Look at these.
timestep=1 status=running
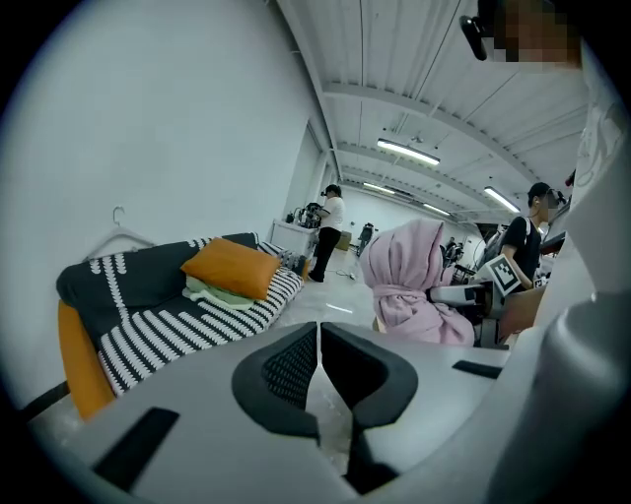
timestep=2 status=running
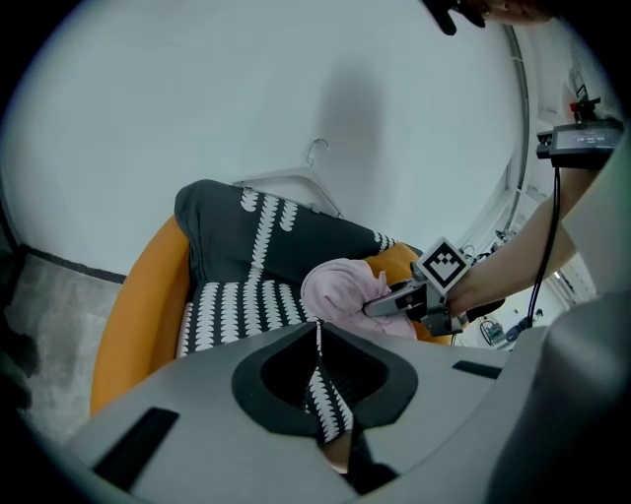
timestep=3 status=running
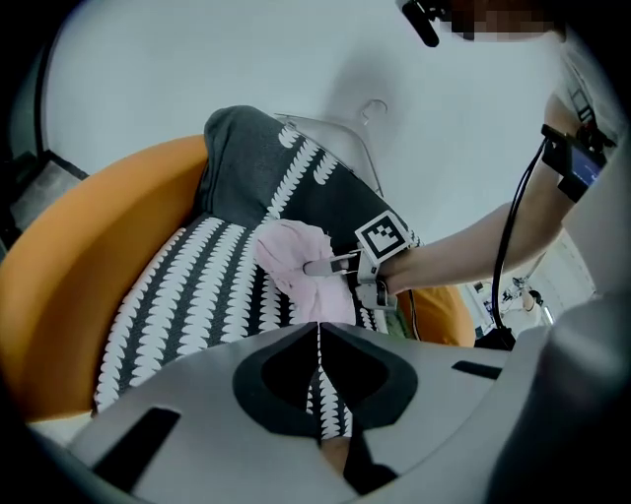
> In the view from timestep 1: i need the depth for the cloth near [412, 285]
0.19 metres
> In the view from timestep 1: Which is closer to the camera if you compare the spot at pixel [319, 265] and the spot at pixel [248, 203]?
The spot at pixel [248, 203]
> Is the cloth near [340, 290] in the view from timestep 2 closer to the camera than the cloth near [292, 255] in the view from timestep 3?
Yes
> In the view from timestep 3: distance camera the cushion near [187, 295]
0.22 metres
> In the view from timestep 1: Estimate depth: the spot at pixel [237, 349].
0.06 metres
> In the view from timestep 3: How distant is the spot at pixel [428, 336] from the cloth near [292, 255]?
0.46 metres
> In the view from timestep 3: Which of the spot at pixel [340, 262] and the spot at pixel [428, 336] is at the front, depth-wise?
The spot at pixel [340, 262]
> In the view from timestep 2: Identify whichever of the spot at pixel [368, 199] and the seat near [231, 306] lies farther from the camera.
The spot at pixel [368, 199]
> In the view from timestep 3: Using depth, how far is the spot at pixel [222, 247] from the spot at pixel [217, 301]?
0.14 metres
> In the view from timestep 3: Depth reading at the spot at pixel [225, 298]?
0.26 metres
